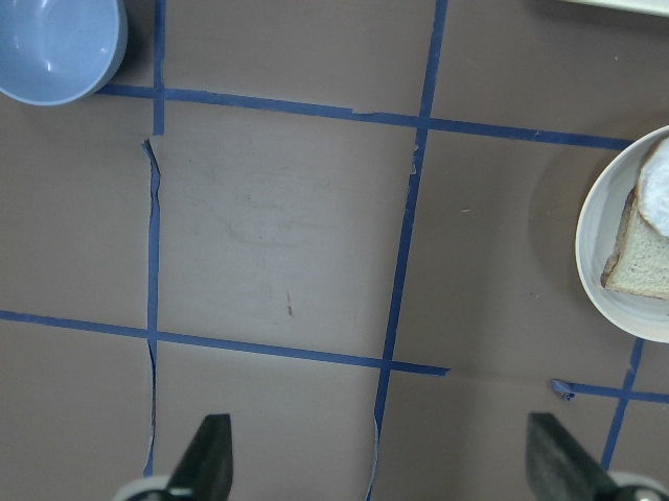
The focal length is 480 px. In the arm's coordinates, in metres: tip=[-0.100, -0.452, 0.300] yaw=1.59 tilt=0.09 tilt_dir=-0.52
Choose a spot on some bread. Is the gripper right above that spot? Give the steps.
Bread: at (638, 265)
Going straight down, the gripper lands at: (367, 252)
Error right in the picture ≈ 0.241 m
Error up in the picture ≈ -0.012 m
Picture right, in the arm's axes = (cos(yaw), sin(yaw)) = (cos(1.59), sin(1.59)) = (-0.019, 1.000)
Picture up, in the arm's axes = (-sin(yaw), cos(yaw)) = (-1.000, -0.019)
Move = error right * picture right + error up * picture up = 0.241 * (-0.019, 1.000) + (-0.012) * (-1.000, -0.019) = (0.007, 0.241) m
Goal = tip + move = (-0.100, -0.452) + (0.007, 0.241) = (-0.093, -0.211) m
Length of the move = sqrt(0.007^2 + 0.241^2) = 0.241 m
Lined up (within 0.02 m)? 0.241 >= 0.02, so no
